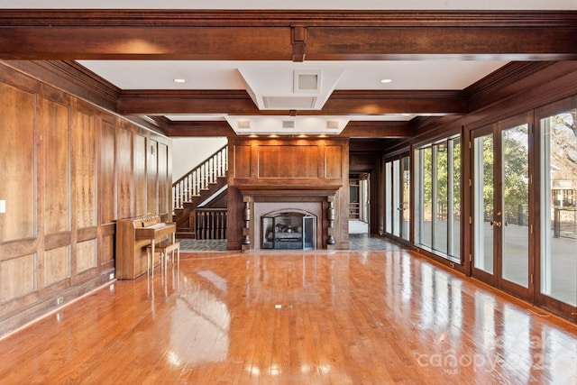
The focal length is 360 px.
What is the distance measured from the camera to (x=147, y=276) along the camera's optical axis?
5801mm

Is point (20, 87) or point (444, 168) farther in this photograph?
point (444, 168)

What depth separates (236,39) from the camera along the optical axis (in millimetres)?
3109

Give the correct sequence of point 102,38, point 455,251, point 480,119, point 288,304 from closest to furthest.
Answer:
point 102,38
point 288,304
point 480,119
point 455,251

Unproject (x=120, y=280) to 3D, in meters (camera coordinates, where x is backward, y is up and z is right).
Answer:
(-5.53, -1.35, -2.56)

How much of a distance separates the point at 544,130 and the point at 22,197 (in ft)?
18.7

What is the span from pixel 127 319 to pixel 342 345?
2.27 metres

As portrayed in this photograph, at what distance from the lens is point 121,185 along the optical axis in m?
5.70

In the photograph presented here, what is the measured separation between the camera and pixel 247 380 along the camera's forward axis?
8.39 ft

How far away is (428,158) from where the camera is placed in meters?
7.64

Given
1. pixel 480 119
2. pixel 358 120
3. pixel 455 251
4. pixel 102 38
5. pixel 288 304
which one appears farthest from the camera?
pixel 358 120

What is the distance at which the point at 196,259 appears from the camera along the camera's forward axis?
23.8 feet

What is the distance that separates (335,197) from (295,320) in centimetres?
495

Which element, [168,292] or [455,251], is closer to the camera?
[168,292]

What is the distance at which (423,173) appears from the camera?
7938 millimetres

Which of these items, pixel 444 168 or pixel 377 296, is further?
pixel 444 168

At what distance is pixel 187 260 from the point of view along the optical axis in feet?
23.5

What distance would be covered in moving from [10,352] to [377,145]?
9.36 metres

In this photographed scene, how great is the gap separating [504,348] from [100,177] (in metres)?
5.18

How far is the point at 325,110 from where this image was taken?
18.5ft

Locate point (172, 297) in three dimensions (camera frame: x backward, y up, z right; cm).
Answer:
(-461, -133, -147)

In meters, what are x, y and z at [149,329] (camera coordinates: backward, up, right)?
(-3.53, -1.33, -1.36)

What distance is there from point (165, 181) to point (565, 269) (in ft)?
22.1
